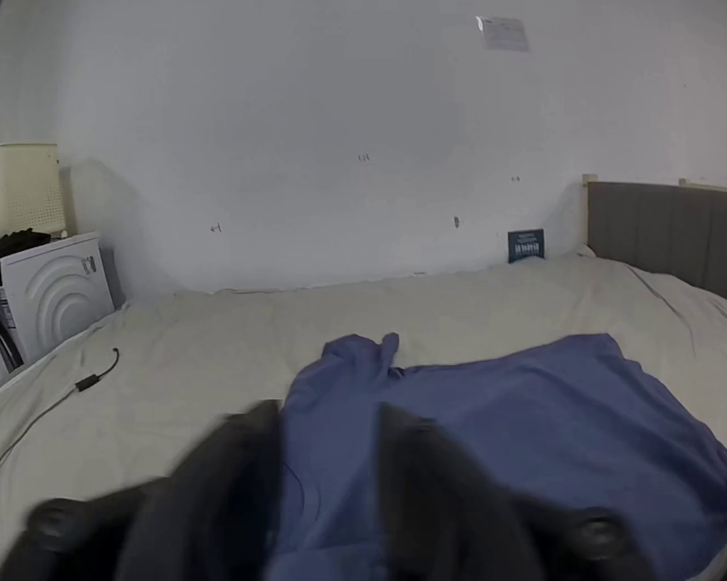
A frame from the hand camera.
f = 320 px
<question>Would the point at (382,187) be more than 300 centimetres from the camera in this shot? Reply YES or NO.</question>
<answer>NO</answer>
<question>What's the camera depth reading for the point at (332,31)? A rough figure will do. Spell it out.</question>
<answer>ninety-six centimetres</answer>
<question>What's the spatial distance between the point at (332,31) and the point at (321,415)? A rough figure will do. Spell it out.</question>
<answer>one hundred thirty centimetres</answer>
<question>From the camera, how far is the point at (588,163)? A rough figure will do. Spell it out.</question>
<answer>one hundred eleven centimetres</answer>
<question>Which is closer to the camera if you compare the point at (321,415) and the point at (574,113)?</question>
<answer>the point at (321,415)</answer>
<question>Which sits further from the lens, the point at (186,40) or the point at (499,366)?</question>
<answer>the point at (186,40)</answer>
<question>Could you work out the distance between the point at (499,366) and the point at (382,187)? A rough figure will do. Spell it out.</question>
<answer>eighty-four centimetres</answer>
